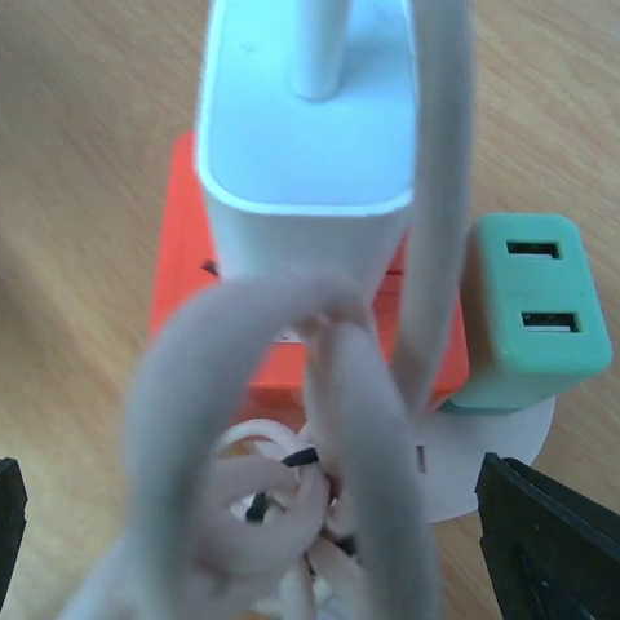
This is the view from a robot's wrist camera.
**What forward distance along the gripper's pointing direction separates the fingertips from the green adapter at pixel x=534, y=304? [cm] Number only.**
2.9

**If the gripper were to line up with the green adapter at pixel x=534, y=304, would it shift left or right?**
right

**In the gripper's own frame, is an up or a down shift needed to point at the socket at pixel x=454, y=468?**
down

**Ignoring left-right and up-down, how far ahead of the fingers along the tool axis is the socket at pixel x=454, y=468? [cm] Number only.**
4.6

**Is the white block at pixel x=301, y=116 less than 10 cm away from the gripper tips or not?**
Yes.

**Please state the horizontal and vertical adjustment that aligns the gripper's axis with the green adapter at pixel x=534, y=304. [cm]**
right 6.2; up 2.4

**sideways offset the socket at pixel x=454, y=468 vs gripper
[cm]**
right 6.2

